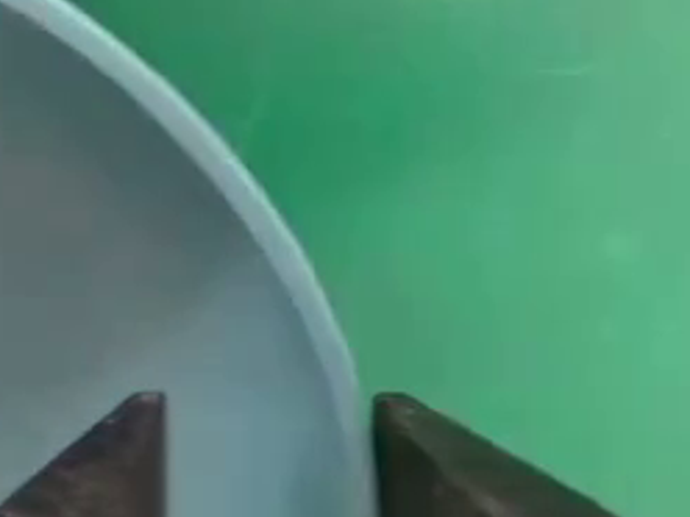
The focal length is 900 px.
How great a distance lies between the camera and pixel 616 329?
0.191 m

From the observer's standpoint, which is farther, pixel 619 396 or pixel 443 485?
pixel 619 396

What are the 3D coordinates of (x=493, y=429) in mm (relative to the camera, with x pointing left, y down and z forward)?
(-30, 36, 197)

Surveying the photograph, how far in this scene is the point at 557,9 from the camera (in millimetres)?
162

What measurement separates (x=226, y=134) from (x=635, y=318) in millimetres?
89

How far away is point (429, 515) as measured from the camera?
0.288 feet

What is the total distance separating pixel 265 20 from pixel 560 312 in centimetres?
8.2

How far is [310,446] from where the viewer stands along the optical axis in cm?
11.4

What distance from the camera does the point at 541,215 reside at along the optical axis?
0.584ft

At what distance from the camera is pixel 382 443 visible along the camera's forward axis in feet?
0.334

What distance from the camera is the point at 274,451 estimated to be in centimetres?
11.8

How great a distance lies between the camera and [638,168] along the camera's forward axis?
0.177m

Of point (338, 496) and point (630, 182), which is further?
point (630, 182)

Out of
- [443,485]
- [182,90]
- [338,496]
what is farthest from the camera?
[182,90]

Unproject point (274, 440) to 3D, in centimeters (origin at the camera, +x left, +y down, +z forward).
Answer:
(0.9, 2.4, 11.7)

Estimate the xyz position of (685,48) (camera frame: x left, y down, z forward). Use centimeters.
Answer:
(-5.8, -3.6, 16.8)

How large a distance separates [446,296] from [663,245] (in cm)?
4.2

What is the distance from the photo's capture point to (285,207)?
0.559ft

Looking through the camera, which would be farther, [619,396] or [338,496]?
[619,396]

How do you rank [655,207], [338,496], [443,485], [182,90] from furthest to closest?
[655,207], [182,90], [338,496], [443,485]

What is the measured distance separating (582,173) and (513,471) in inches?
3.97

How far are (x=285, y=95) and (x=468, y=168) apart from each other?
1.45 inches
